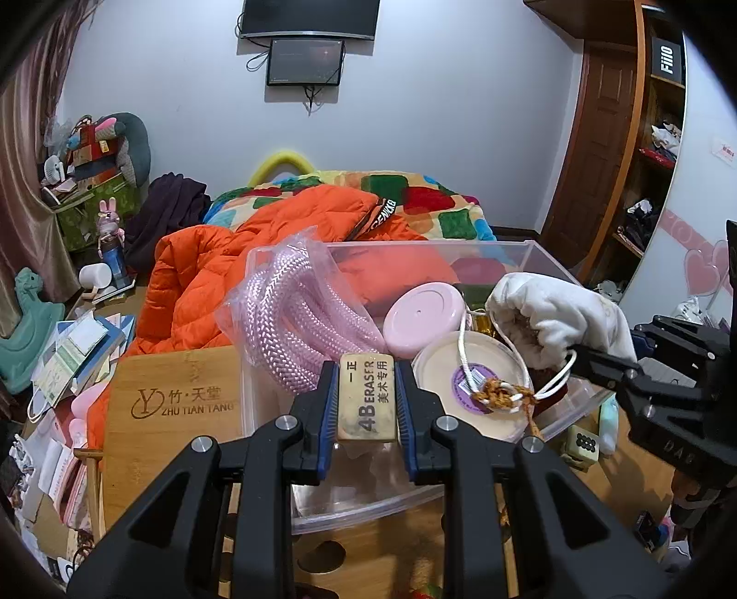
How far off is the spot at (425, 460) from whoever took this picture in millimetres? A rough figure will do. 68 mm or so.
Distance, the spot at (532, 249) to the spot at (425, 460) in millimetres? A rough figure will do. Just about 242 mm.
What is the distance between the camera and the spot at (472, 149) in millimetres? A rough figure will do. I'd estimate 1691 mm.
Quick one: depth of the spot at (532, 249) in millimetres? A rough figure will do. Depth: 240 mm.
What depth does the camera see the spot at (328, 312) at in millimetres? A rough figure will do. It's about 144 mm away.
